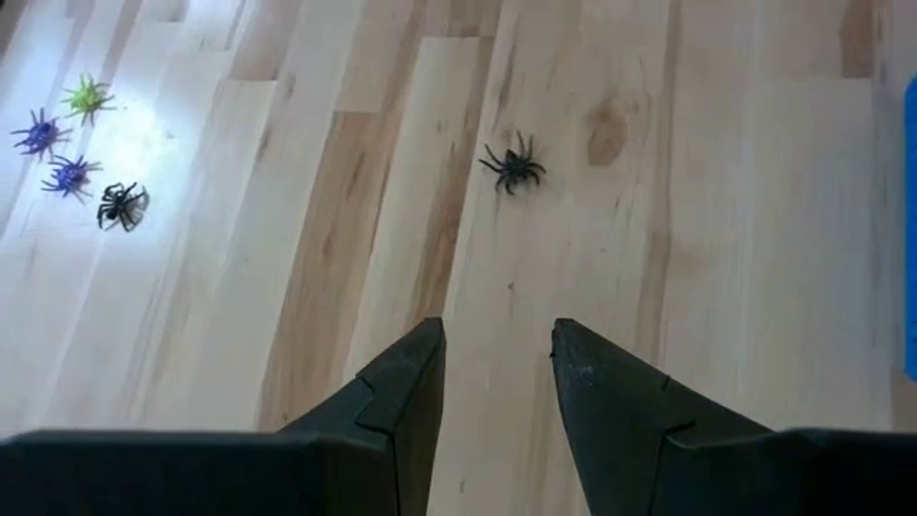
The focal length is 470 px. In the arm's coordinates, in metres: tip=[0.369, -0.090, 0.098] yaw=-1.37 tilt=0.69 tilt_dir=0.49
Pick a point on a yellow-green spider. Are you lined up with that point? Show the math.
Yellow-green spider: pixel (88, 99)
Going straight down, the gripper lands at: (539, 373)
Error right in the image: about -0.299 m
Error up in the image: about 0.189 m
Image right, in the arm's axes = (cos(yaw), sin(yaw)) = (cos(-1.37), sin(-1.37)) = (0.199, -0.980)
Image up, in the arm's axes = (-sin(yaw), cos(yaw)) = (0.980, 0.199)
Move = error right * image right + error up * image up = -0.299 * (0.199, -0.980) + 0.189 * (0.980, 0.199) = (0.126, 0.331) m
Goal = tip + move = (0.369, -0.090) + (0.126, 0.331) = (0.495, 0.241) m
Distance to move = sqrt(0.126^2 + 0.331^2) = 0.354 m
Lined up (within 0.02 m)? 0.354 >= 0.02, so no
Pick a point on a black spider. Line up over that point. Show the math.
Black spider: pixel (517, 169)
Going straight down, the gripper lands at: (539, 373)
Error right in the image: about -0.005 m
Error up in the image: about 0.099 m
Image right, in the arm's axes = (cos(yaw), sin(yaw)) = (cos(-1.37), sin(-1.37)) = (0.199, -0.980)
Image up, in the arm's axes = (-sin(yaw), cos(yaw)) = (0.980, 0.199)
Move = error right * image right + error up * image up = -0.005 * (0.199, -0.980) + 0.099 * (0.980, 0.199) = (0.096, 0.025) m
Goal = tip + move = (0.369, -0.090) + (0.096, 0.025) = (0.465, -0.065) m
Distance to move = sqrt(0.096^2 + 0.025^2) = 0.099 m
Lined up before the move (within 0.02 m)? 0.099 >= 0.02, so no
